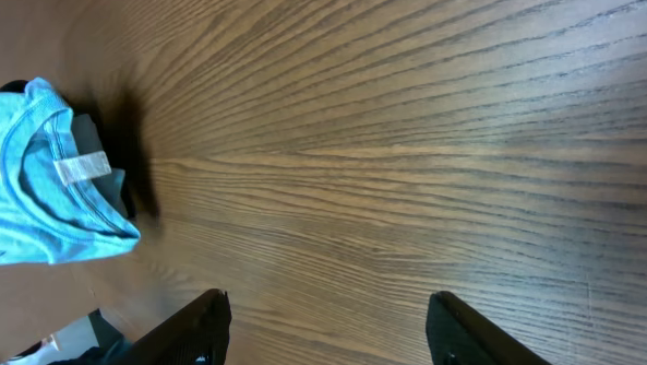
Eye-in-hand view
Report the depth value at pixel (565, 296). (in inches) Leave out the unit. 7.0
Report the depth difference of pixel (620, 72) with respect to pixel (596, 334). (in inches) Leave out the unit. -1.3
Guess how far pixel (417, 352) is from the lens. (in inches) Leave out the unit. 10.0
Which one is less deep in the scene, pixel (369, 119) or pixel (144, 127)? pixel (369, 119)
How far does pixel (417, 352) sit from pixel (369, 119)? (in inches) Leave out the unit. 6.7
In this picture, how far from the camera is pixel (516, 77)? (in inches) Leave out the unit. 6.5
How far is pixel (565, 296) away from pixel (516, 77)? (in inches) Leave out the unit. 4.5
